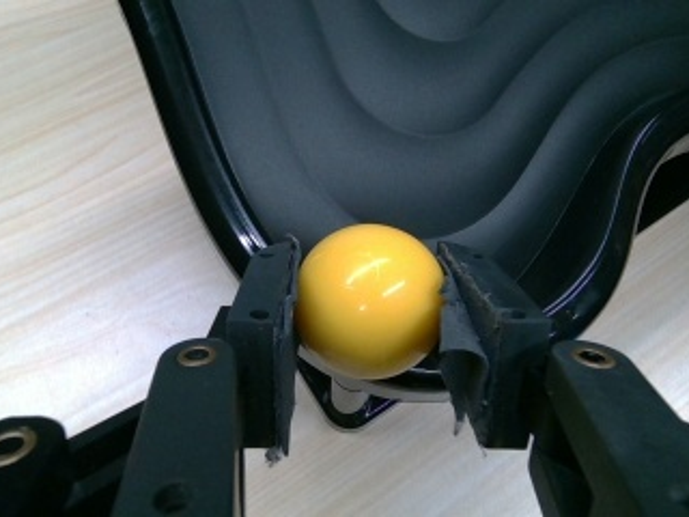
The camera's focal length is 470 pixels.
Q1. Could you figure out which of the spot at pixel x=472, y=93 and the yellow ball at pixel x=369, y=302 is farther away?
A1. spot at pixel x=472, y=93

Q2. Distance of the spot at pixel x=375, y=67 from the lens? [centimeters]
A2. 15.8

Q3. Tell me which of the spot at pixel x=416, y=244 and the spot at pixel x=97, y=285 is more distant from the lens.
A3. spot at pixel x=97, y=285

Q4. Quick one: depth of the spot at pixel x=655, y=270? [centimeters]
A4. 25.2

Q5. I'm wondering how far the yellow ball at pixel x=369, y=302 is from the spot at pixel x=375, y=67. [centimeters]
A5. 10.0

